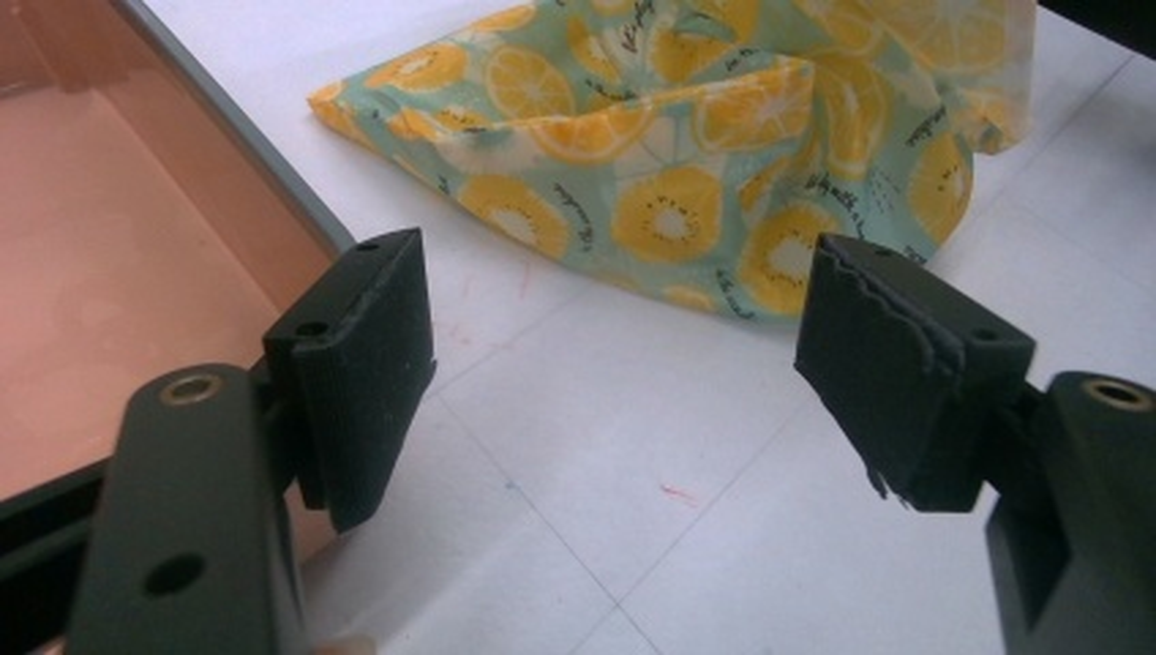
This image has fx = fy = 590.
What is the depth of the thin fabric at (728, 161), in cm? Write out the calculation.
Physical span: about 24.3 cm
Endpoints: (393, 161), (971, 161)
Span in the image = 971 - 393 = 578 px
Depth = focal length * physical span / span in the image = 590 * 24.3 / 578 = 24.8 cm
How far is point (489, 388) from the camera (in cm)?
21.3
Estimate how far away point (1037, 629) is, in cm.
6.4
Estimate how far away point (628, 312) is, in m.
0.243
